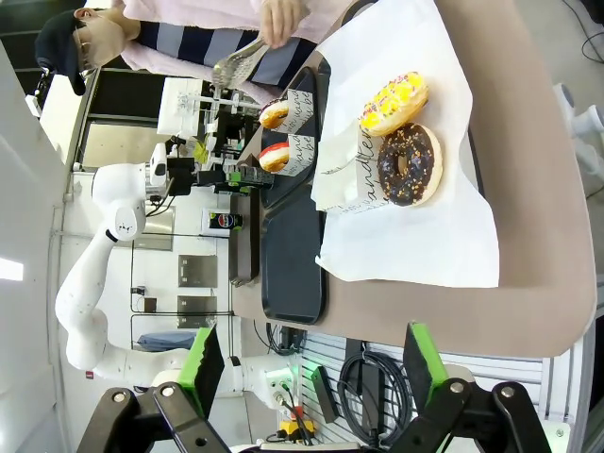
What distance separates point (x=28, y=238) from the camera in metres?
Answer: 2.56 m, roughly.
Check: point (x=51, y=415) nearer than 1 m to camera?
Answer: no
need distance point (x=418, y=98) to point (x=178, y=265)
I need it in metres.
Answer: 3.96 m or so.
